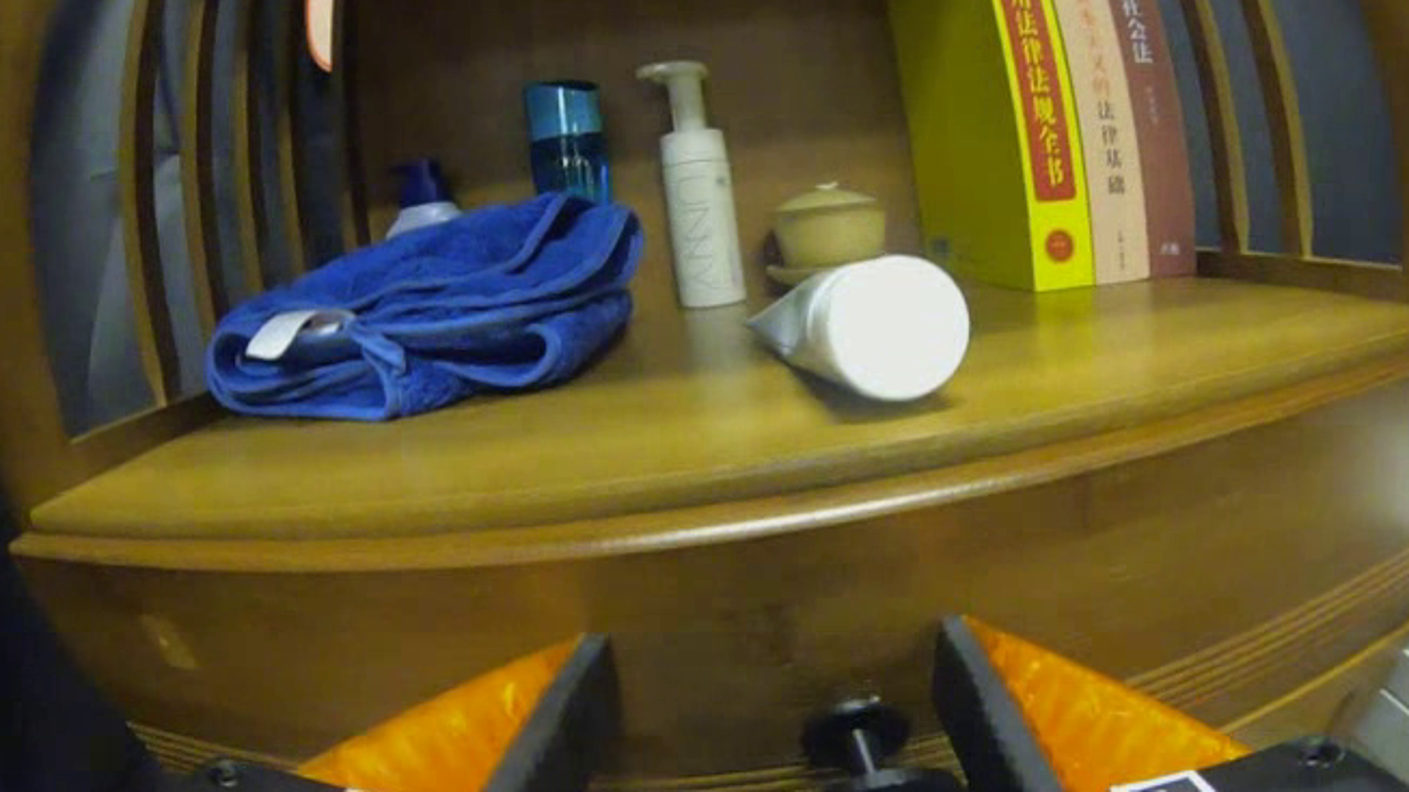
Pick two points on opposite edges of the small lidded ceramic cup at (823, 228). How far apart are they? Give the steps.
True size ≈ 7.2 cm
Opposite edges: (775, 245), (883, 209)
Size in the image = √((883 - 775)² + (245 - 209)²) = 114 px
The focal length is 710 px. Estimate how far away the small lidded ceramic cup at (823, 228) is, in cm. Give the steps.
Distance from the camera = focal length × true size / size in the image = 710 × 7.2 / 114 = 44.8 cm
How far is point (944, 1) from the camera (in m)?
0.363
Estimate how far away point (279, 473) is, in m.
0.172
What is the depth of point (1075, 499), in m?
0.143
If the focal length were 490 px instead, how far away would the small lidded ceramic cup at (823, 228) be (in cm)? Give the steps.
Distance from the camera = focal length × true size / size in the image = 490 × 7.2 / 114 = 30.9 cm
